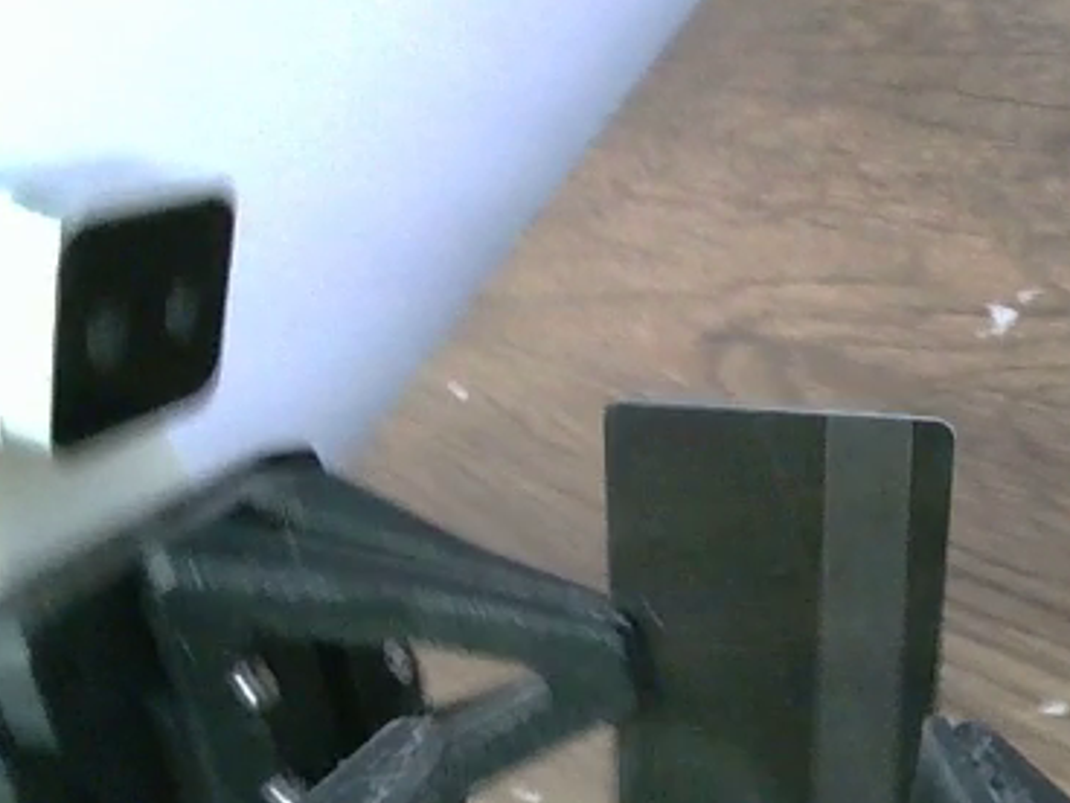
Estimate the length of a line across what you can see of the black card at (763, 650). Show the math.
Physical size: about 4.5 cm
Endpoints: (649, 642), (933, 662)
Apparent size = sqrt((933 - 649)^2 + (662 - 642)^2) = 285 px
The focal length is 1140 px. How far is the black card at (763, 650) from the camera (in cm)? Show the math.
Distance = focal length * physical size / apparent size = 1140 * 4.5 / 285 = 18.0 cm
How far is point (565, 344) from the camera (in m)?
0.617
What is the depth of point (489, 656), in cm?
18.5
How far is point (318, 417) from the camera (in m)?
0.733
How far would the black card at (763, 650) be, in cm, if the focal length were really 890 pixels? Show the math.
Distance = focal length * physical size / apparent size = 890 * 4.5 / 285 = 14.1 cm
